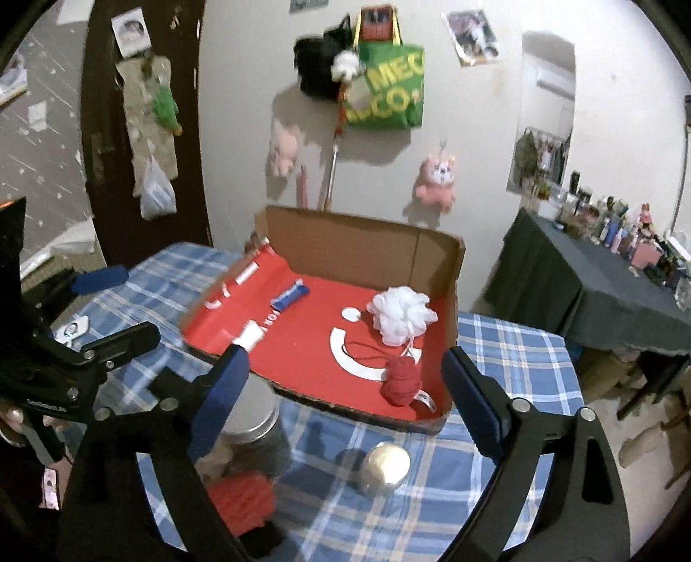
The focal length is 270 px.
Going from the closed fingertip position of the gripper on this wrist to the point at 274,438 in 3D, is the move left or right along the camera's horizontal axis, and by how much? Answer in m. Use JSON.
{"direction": "left", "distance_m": 0.056}

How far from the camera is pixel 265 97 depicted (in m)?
1.141

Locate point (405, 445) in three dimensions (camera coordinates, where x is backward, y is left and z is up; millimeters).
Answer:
(-255, -71, -193)

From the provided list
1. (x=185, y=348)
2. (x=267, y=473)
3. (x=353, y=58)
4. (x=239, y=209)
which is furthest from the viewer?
(x=239, y=209)

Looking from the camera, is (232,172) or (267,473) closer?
(267,473)

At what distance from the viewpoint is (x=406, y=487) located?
21.1cm

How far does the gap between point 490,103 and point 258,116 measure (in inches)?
45.81

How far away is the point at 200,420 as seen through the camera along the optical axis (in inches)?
2.60

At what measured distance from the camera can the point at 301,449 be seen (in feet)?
0.819

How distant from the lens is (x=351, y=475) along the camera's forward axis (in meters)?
0.226

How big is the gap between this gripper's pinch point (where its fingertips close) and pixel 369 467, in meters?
0.130

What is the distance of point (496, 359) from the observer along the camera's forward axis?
1.189 feet

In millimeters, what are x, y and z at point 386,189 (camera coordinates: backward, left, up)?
(-1231, -209, 417)

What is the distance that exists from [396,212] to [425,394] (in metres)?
1.099

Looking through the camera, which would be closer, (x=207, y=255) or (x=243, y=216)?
(x=207, y=255)

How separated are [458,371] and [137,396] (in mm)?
400

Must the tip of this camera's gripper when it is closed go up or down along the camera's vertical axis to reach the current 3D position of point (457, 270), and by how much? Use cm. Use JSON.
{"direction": "up", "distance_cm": 4.5}

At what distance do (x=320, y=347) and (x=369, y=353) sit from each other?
71mm

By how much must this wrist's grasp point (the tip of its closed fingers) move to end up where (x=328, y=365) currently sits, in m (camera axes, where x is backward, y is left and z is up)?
(-0.224, 0.021, -0.087)

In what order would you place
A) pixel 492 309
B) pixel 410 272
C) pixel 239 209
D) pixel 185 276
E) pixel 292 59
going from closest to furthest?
pixel 410 272, pixel 185 276, pixel 292 59, pixel 492 309, pixel 239 209

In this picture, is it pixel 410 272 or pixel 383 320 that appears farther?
pixel 410 272

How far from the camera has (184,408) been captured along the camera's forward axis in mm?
66

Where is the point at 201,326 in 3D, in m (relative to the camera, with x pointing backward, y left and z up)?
(-0.359, 0.213, -0.076)

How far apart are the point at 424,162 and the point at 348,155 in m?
0.364

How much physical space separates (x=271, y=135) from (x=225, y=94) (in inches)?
17.17

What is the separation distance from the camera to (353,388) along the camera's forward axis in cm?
32.3

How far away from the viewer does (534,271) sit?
32.23 inches
